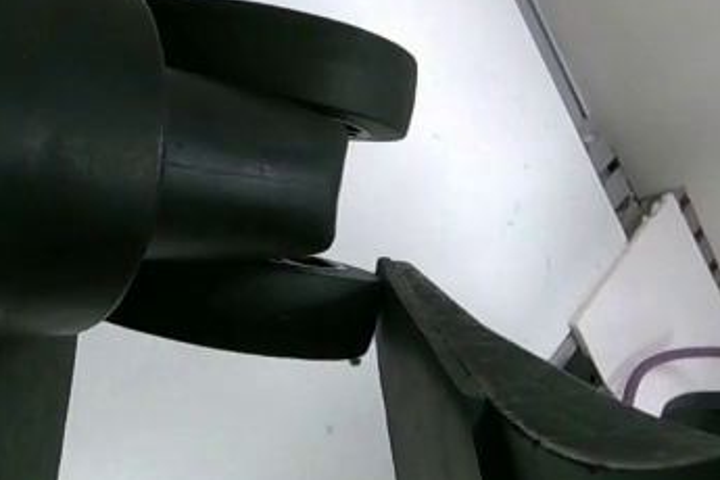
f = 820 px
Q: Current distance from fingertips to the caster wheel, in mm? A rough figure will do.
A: 42 millimetres
